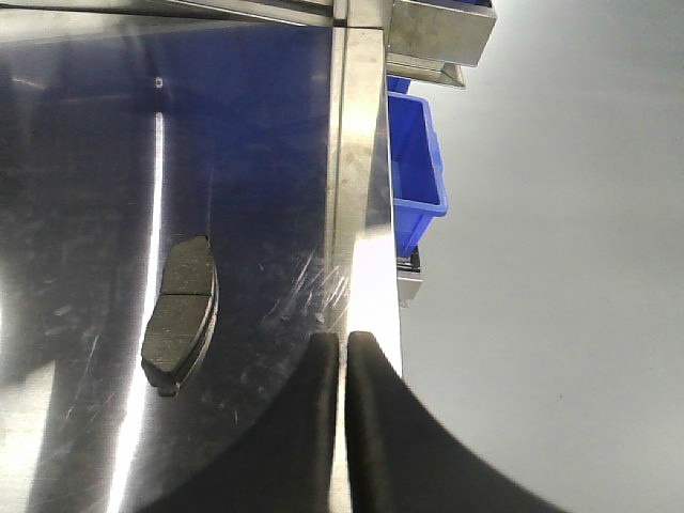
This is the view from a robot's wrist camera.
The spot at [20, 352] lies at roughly 12.7 in from the camera.
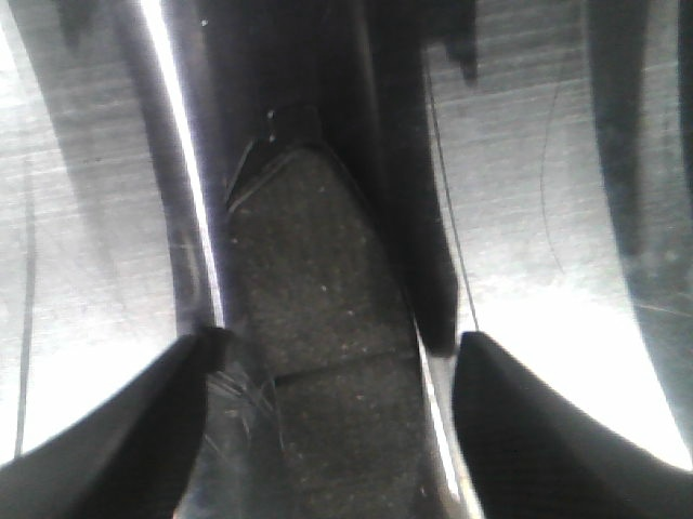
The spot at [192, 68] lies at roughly 4.6 in from the camera.
